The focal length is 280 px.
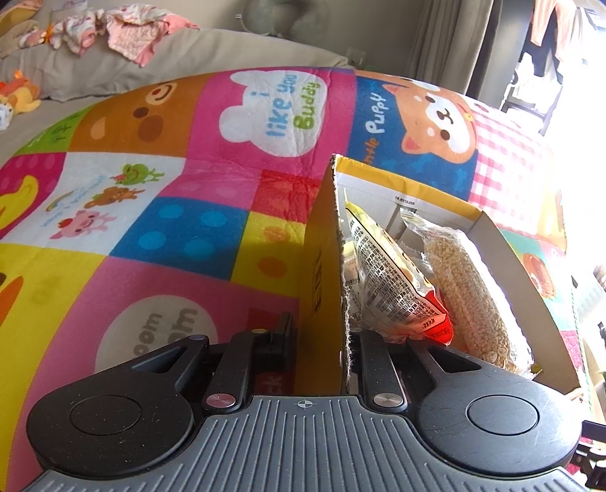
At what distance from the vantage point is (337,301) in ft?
0.323

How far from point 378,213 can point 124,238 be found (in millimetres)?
212

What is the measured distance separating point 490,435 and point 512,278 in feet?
0.553

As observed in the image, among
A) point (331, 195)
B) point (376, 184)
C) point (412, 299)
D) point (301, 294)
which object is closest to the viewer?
point (412, 299)

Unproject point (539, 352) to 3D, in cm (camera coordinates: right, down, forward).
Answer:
(15.3, 6.7, 12.9)

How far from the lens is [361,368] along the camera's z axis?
7.4cm

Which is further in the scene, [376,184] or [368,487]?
[376,184]

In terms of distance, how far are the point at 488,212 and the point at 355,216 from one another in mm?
374

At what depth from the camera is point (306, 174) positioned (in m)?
0.344

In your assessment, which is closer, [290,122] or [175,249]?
[175,249]

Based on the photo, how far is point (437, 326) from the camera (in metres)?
0.095

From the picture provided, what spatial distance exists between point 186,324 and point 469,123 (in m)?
0.450

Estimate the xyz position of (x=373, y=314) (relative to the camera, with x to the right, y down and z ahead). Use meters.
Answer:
(0.026, 0.025, 0.107)

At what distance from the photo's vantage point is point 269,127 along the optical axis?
32.3cm

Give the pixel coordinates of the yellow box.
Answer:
[322, 265]

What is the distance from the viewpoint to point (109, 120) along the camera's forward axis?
287 millimetres

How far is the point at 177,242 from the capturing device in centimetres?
20.9

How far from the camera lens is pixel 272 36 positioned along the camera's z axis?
812 mm
